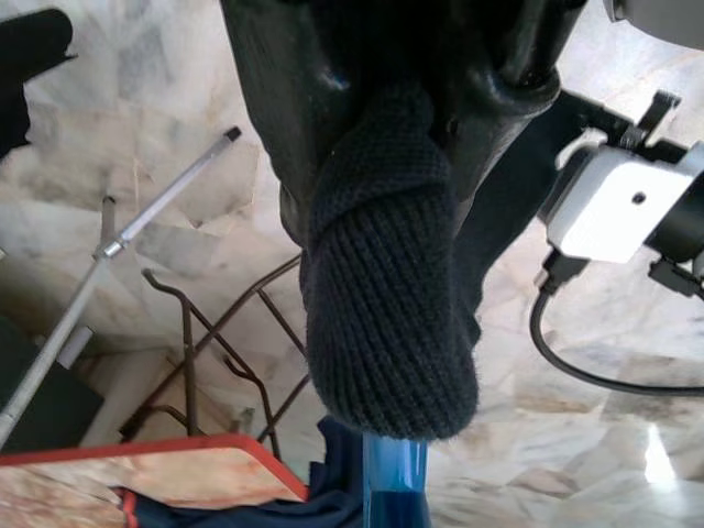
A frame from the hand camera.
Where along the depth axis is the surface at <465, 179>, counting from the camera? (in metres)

Around 0.069 metres

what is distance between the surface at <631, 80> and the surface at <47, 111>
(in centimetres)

Around 118.2 centimetres

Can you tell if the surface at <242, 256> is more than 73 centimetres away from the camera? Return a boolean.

True

